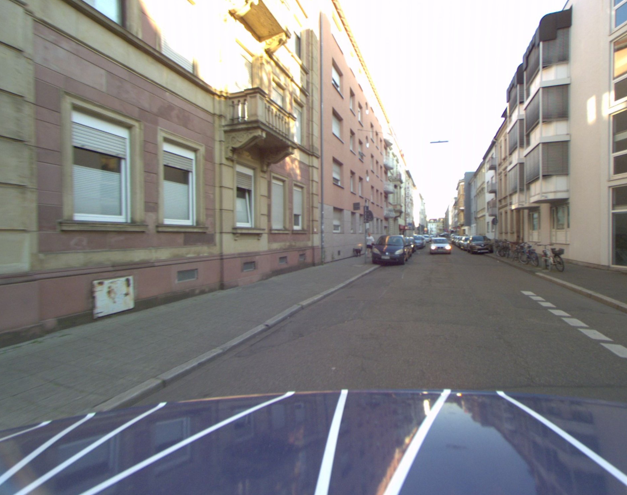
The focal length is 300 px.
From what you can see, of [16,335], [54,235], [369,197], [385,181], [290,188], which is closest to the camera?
[16,335]

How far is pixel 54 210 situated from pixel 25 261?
0.83 metres

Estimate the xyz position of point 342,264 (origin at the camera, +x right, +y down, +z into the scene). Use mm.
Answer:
(1633, 906, 15876)

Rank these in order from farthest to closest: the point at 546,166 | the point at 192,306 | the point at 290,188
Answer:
the point at 546,166
the point at 290,188
the point at 192,306

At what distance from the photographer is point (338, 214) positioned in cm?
1796

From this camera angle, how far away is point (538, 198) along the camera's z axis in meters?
15.0

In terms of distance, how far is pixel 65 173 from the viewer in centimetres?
516

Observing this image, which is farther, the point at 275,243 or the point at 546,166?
the point at 546,166

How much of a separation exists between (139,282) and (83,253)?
1.05 metres

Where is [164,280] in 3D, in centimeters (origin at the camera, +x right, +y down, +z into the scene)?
(-304, 67, 669)

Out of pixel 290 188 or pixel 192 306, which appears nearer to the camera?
pixel 192 306

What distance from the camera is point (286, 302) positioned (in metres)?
7.69

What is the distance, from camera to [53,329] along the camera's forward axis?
4.95 meters

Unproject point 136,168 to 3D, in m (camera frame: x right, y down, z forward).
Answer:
(-3.35, -1.53, 6.19)

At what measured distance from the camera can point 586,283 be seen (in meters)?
9.03

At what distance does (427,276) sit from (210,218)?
8.45m

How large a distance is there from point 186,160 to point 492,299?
332 inches

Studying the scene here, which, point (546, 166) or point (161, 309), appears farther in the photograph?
point (546, 166)

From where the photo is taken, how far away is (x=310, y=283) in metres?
10.3

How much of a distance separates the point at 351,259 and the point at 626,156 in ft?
46.3

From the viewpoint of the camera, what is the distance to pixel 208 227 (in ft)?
26.3

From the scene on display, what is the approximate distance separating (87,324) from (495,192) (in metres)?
37.3

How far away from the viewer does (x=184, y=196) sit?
7.64 m
